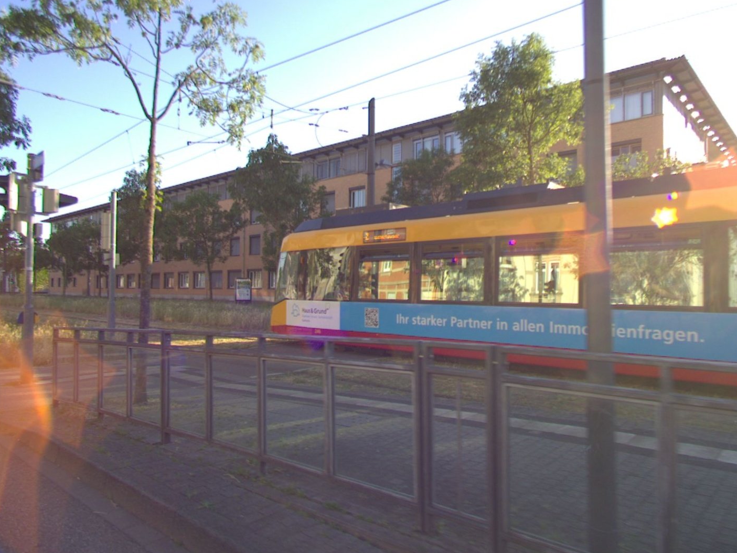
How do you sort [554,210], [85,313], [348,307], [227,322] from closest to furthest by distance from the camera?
[554,210]
[348,307]
[227,322]
[85,313]

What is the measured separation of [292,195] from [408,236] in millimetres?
13048

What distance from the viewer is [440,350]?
10.3 metres

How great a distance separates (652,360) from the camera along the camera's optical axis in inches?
304

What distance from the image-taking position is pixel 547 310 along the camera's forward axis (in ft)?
28.9

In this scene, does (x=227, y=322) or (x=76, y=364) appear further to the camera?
(x=227, y=322)

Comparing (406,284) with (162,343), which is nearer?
(406,284)

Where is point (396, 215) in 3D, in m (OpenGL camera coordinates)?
(0.61, 1.29, -11.44)

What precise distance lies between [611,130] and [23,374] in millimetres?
9791

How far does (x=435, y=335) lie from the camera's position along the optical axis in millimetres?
10399

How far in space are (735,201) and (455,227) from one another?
15.1 feet

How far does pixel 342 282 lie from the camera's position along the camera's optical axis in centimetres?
1253

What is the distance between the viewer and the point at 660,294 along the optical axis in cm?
766

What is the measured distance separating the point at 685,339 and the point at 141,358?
1014 centimetres

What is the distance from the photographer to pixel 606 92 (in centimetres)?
224

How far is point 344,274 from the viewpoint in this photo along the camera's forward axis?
1364cm

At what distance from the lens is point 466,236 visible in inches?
393

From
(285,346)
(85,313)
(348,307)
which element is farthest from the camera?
(85,313)

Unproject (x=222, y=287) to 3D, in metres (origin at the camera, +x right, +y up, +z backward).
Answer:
(-16.45, -1.19, -59.42)

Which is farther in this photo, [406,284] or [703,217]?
[406,284]

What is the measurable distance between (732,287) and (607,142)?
632 centimetres

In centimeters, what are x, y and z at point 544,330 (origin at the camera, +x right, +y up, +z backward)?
(301, -89, -885)

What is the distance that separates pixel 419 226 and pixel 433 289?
1.31 meters
